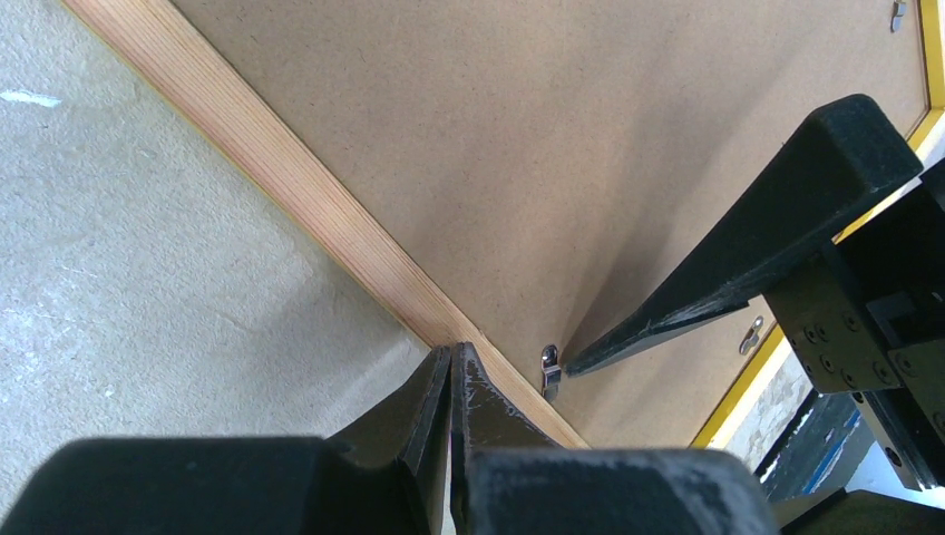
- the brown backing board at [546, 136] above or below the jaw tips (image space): above
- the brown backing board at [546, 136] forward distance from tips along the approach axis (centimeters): 6.1
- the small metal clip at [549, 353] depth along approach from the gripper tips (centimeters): 2.0
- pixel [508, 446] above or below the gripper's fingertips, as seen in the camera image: below
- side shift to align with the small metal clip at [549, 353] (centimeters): right: 3.5
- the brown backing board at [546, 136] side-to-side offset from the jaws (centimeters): right: 3.0
